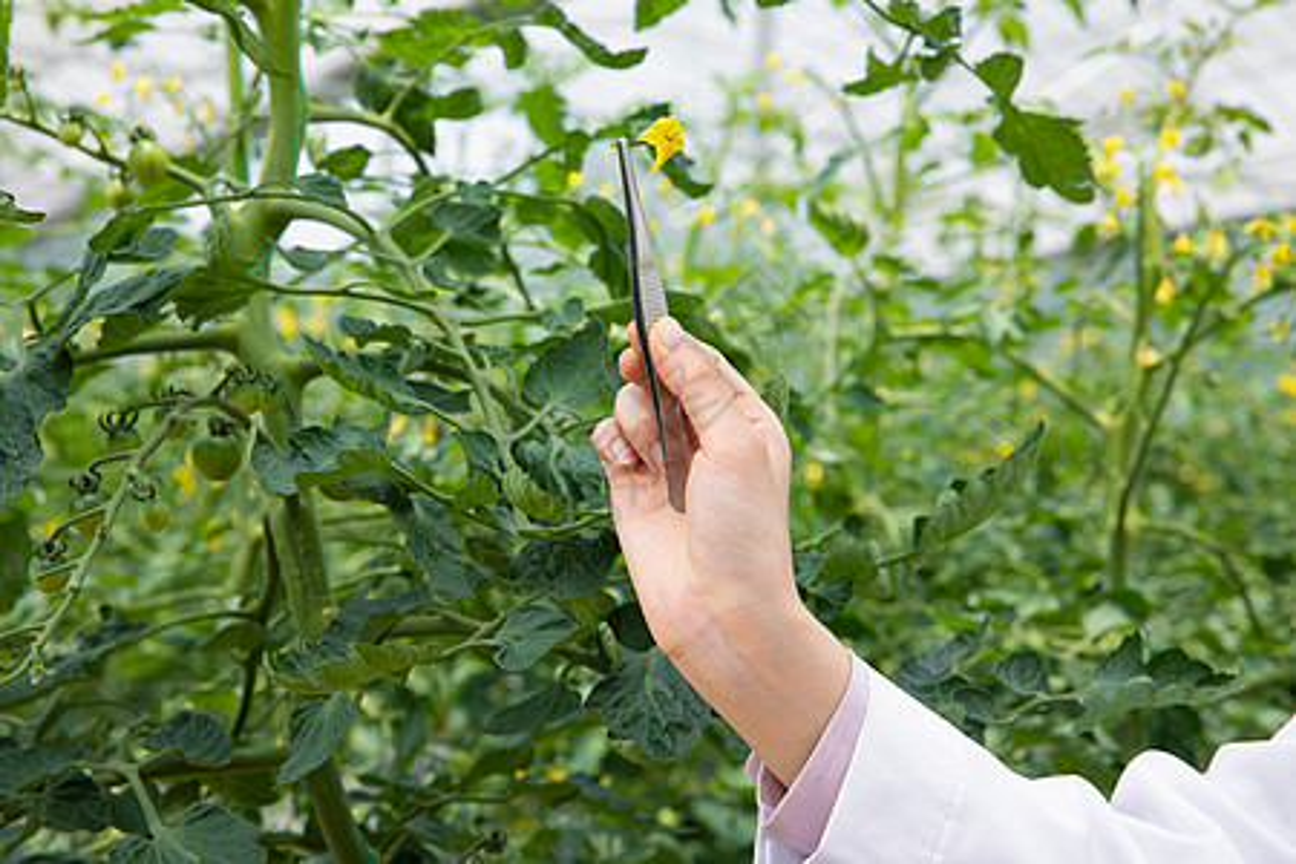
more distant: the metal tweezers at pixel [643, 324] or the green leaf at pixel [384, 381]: The green leaf.
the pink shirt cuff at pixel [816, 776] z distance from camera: 68.4 cm.
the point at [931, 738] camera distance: 69.2 cm.
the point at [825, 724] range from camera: 68.7 cm.
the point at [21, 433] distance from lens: 76.6 cm.
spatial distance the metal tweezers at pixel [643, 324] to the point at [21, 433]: 28.8 cm.
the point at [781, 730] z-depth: 68.0 cm.
